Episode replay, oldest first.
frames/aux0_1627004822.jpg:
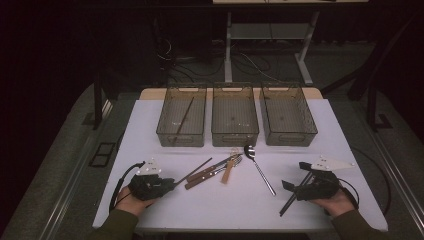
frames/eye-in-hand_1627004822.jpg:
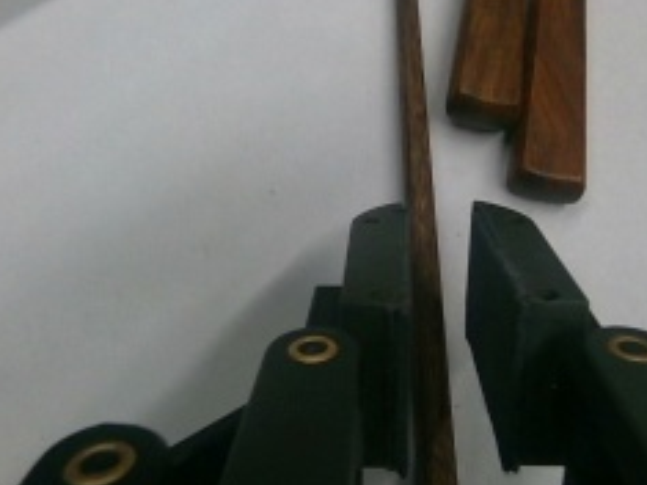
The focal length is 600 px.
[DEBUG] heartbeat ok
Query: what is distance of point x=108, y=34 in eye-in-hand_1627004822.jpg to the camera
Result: 5.7 inches
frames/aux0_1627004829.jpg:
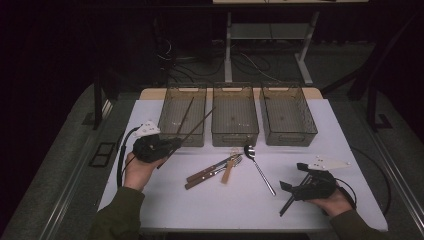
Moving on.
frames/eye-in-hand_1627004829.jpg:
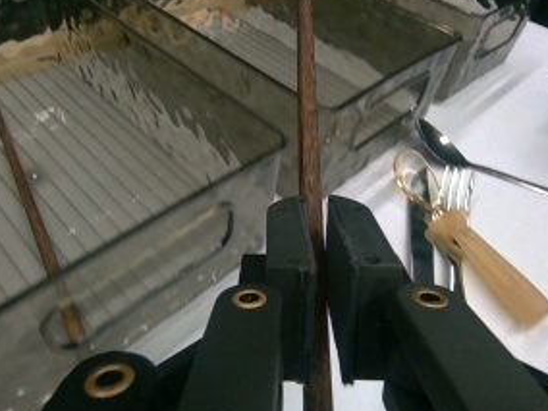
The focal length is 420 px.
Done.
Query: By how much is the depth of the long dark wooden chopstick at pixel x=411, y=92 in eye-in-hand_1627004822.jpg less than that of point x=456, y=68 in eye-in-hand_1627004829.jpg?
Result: 8.0 inches
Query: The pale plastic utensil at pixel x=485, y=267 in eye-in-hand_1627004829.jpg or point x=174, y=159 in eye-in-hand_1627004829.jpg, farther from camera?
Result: point x=174, y=159 in eye-in-hand_1627004829.jpg
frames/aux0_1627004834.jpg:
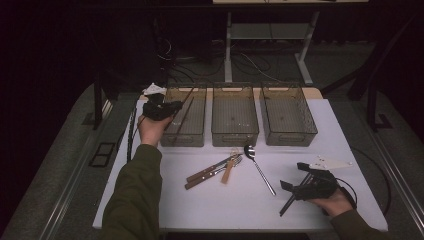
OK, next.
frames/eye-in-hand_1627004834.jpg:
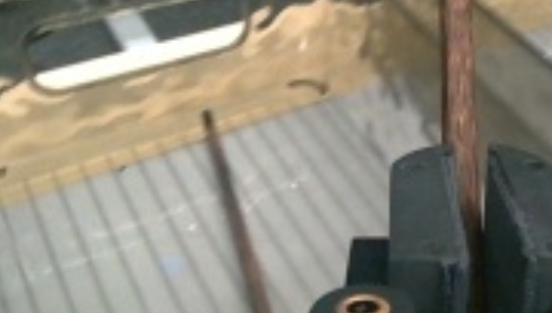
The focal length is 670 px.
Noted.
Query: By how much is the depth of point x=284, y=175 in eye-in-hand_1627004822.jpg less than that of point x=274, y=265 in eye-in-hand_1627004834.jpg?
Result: 4.6 inches
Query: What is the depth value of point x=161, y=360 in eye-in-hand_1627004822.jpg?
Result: 4.5 inches
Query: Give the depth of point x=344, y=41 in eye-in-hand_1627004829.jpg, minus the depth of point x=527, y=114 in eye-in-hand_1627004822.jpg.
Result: 9.0 inches
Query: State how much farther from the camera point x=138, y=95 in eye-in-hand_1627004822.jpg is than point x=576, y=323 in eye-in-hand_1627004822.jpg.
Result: 2.7 inches
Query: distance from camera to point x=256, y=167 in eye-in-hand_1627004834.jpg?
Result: 11.0 inches
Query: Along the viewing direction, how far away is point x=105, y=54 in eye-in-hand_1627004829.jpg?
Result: 10.9 inches
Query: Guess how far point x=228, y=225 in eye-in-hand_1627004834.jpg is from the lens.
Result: 10.2 inches
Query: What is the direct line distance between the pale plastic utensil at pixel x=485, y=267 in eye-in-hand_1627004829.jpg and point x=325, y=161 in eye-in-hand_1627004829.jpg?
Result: 4.3 inches
